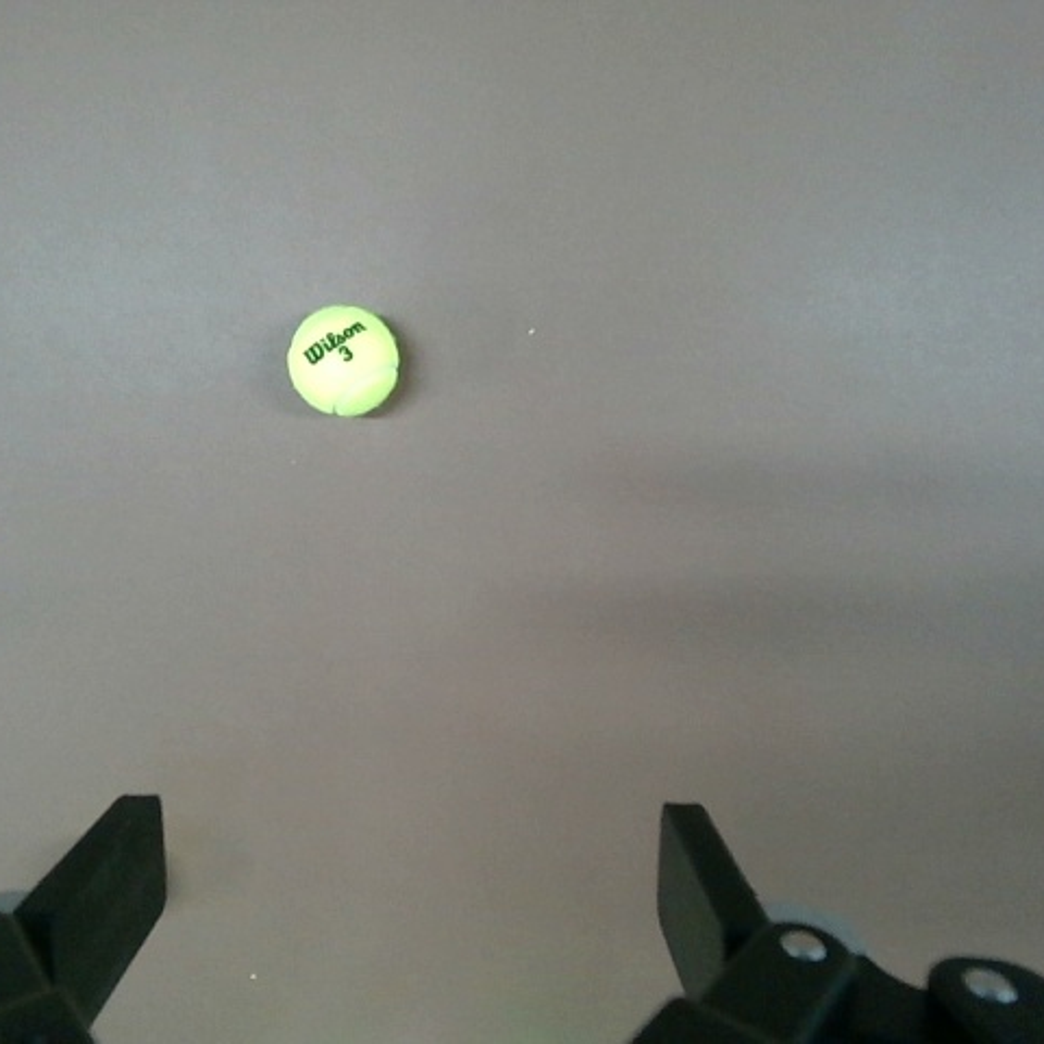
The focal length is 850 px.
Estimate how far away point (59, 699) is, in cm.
61.5
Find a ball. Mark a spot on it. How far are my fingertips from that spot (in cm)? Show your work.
Where the fingertips would meet: pixel (412, 850), depth ≈ 16.4 cm
Ball: pixel (342, 359), depth ≈ 50.8 cm
Forward = object depth - fingertip depth = 50.8 - 16.4 = 34.4 cm
Right of the fingertips ≈ -6.4 cm
Down from the fingertips ≈ -16.5 cm
Total distance = sqrt(forward^2 + right^2 + down^2) = sqrt(34.4^2 + (-6.4)^2 + (-16.5)^2) = 38.7 cm
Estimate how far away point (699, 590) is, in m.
0.593
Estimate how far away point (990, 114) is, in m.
0.534
